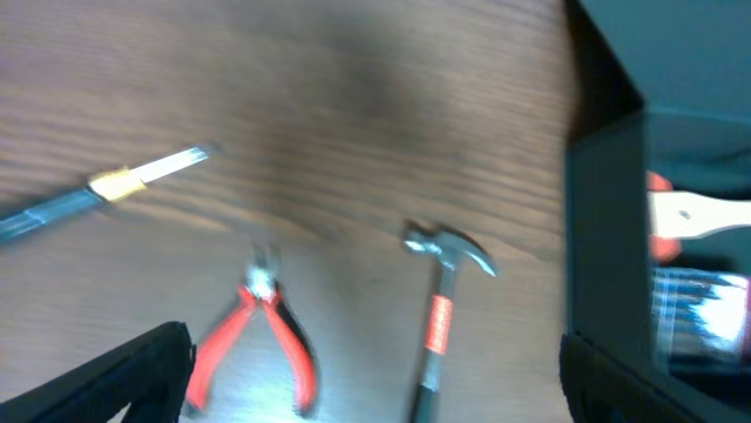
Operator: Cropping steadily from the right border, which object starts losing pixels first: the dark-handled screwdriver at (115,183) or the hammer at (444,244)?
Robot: the hammer
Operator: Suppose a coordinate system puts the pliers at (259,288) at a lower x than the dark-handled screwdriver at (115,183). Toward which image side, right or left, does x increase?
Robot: left
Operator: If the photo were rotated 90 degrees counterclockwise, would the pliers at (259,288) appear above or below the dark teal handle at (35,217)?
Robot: above
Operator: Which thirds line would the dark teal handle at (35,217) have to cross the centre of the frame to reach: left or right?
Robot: right
